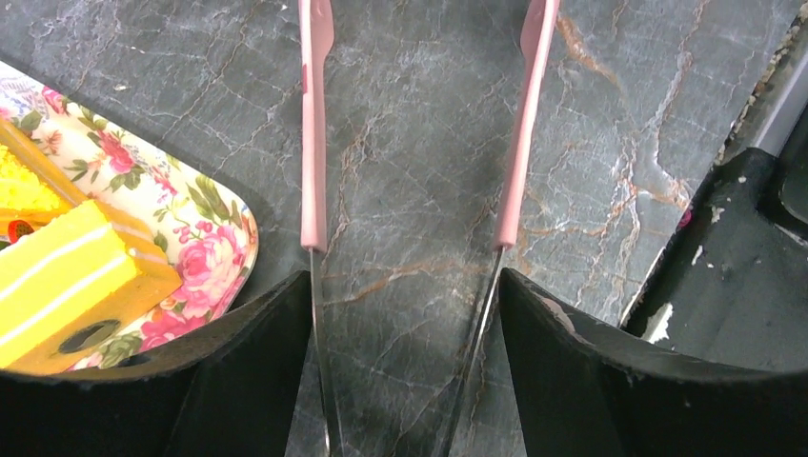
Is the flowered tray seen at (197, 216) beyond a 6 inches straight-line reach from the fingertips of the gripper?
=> Nope.
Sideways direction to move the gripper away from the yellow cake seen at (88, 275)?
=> right
